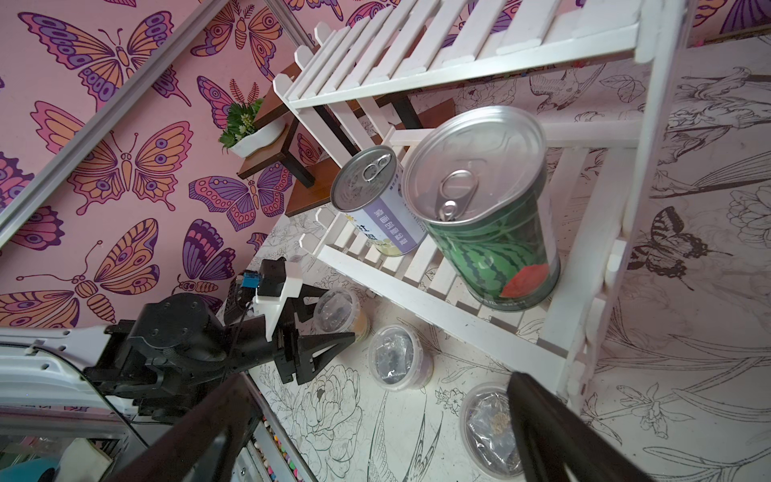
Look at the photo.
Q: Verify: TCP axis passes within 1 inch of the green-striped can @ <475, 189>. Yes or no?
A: no
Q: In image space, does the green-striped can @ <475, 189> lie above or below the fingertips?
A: above
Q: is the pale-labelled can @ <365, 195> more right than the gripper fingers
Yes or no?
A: no
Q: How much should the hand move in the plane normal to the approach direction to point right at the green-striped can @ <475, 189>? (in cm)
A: right by 4.7 centimetres / up by 4.7 centimetres
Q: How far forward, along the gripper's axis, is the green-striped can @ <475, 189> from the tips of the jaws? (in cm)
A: 6.9 centimetres
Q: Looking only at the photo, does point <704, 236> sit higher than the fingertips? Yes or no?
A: yes
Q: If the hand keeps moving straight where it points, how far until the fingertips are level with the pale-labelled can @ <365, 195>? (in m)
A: 0.173 metres
